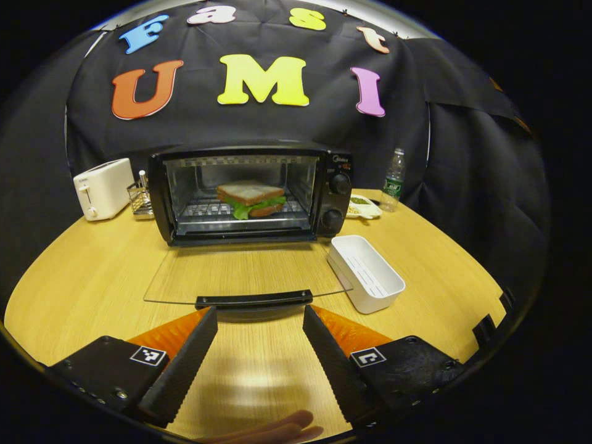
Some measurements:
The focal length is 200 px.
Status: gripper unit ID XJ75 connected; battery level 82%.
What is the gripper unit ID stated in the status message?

XJ75

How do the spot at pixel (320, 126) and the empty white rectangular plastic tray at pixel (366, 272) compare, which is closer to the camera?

empty white rectangular plastic tray at pixel (366, 272)

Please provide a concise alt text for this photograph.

A gripper faces an open toaster oven containing a sandwich on a wooden table, with colourful letters on a black curtain behind it.

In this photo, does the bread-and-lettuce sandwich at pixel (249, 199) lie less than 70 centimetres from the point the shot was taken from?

yes

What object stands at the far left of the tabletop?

It is a white toaster.

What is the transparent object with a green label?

A plastic bottle.

